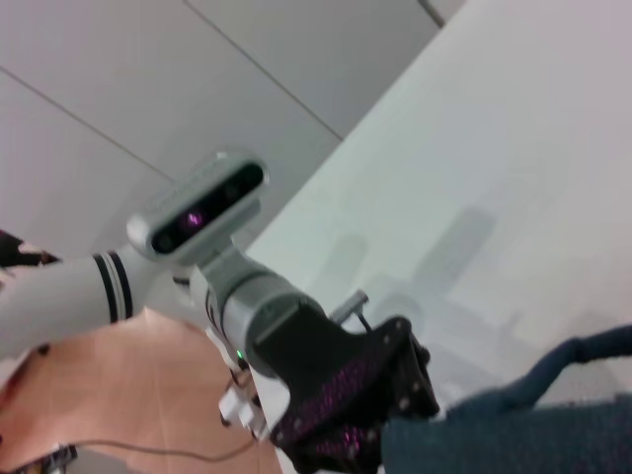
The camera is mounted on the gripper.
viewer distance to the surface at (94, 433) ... 2.51m
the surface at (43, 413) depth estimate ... 2.97m
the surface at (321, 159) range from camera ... 1.50m
